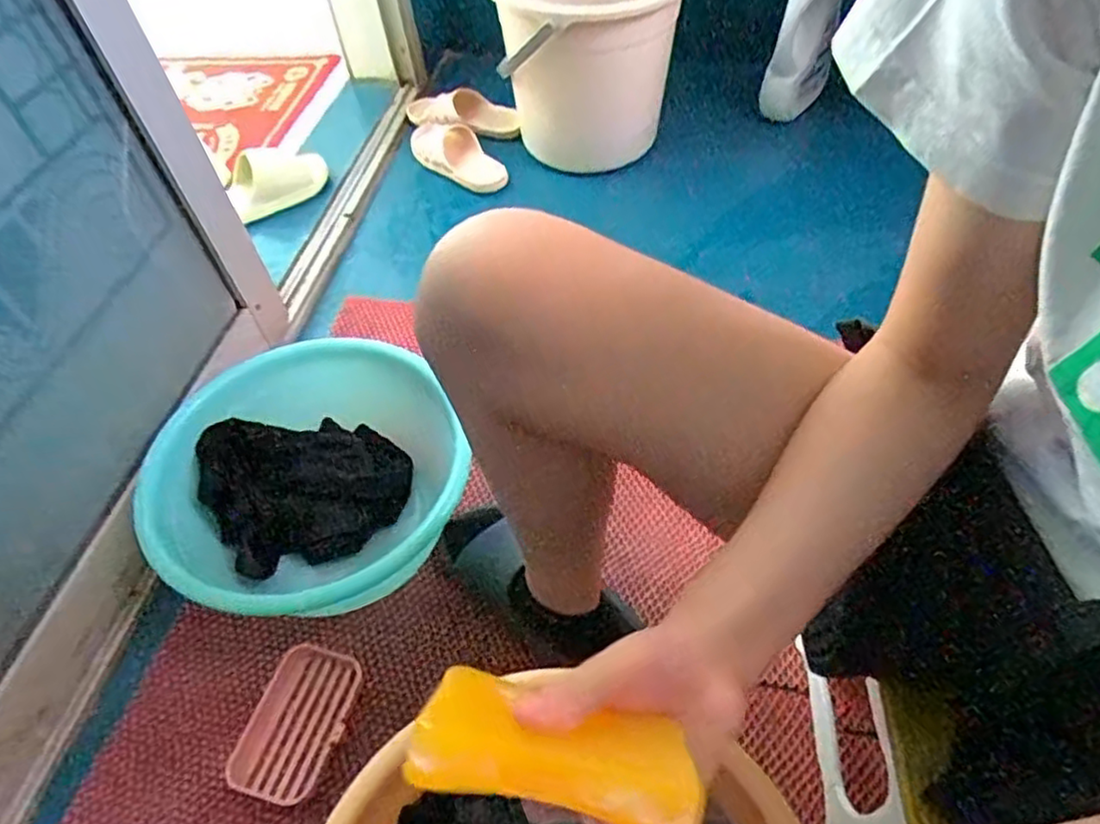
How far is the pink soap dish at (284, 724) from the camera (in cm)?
65.4
